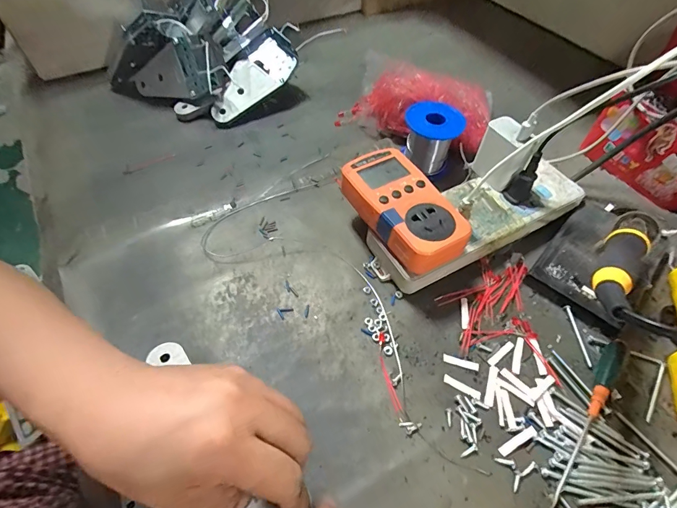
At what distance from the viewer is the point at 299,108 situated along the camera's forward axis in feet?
1.724

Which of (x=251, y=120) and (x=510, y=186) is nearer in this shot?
(x=510, y=186)

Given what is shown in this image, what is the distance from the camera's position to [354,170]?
0.357m

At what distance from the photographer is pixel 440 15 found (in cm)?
64.6

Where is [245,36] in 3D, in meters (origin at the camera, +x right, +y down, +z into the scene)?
(-0.120, -0.281, 0.486)

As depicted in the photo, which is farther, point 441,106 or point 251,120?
point 251,120

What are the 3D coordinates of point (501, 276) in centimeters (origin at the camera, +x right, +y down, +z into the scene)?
(15.8, 2.2, 36.4)

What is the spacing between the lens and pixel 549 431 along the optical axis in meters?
0.283

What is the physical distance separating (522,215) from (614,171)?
7.01 inches

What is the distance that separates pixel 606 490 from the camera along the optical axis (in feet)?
0.851

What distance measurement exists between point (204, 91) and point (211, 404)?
17.31 inches

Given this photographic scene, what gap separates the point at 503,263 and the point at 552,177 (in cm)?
11.9

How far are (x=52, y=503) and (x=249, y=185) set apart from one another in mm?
346

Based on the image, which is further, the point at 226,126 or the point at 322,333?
the point at 226,126

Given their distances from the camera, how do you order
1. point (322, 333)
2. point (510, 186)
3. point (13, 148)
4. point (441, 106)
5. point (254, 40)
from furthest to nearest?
point (13, 148)
point (254, 40)
point (441, 106)
point (510, 186)
point (322, 333)

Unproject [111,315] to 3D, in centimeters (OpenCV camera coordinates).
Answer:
(-20.6, 5.5, 34.0)

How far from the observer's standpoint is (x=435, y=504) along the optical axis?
0.843ft

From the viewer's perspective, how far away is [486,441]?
11.03 inches

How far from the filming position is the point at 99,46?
524 mm

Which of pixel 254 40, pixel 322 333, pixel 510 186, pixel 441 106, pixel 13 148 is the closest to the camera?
pixel 322 333

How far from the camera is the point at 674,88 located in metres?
0.357

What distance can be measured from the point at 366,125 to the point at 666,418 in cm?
42.3

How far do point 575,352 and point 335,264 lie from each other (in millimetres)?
224
